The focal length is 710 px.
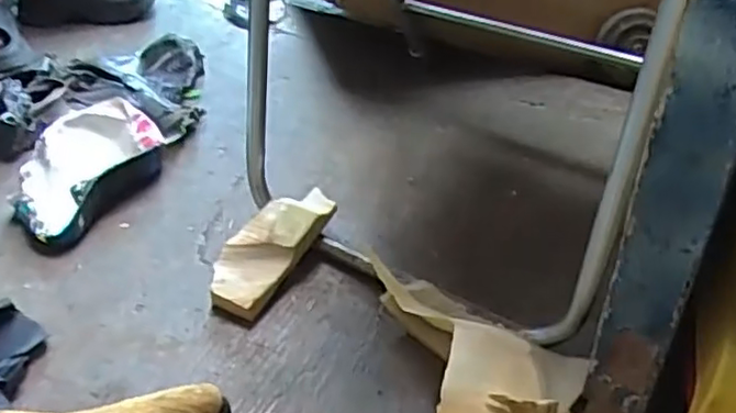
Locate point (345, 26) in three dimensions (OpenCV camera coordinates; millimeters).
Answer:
(-44, -353, 1399)

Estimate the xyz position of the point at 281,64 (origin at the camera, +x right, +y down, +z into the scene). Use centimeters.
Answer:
(-14.5, -24.0, 119.8)

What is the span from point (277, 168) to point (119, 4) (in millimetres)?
569

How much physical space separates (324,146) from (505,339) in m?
0.446

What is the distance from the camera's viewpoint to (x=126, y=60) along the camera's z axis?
1148mm

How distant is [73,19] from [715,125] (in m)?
1.229

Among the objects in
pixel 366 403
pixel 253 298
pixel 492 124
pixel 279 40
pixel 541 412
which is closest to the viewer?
pixel 541 412

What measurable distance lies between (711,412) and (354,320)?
1.196 feet

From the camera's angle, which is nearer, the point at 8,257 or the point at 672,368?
the point at 672,368

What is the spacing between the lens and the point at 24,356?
73.3 cm

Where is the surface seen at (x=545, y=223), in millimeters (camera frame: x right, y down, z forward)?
(218, 21, 875)

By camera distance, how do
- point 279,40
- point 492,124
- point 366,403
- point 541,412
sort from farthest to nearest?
point 279,40 → point 492,124 → point 366,403 → point 541,412

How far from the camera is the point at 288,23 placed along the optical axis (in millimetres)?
1290

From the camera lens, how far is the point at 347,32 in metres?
1.396

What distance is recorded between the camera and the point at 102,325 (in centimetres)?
76.7

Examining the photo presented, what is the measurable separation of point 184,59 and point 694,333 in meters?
0.844

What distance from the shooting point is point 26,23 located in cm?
132.5

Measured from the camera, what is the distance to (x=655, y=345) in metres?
0.543

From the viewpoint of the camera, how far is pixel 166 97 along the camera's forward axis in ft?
3.539

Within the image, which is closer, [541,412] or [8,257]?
[541,412]

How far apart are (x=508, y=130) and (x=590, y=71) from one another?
6.56 inches

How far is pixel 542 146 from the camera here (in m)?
0.960

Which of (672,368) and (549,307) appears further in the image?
(549,307)
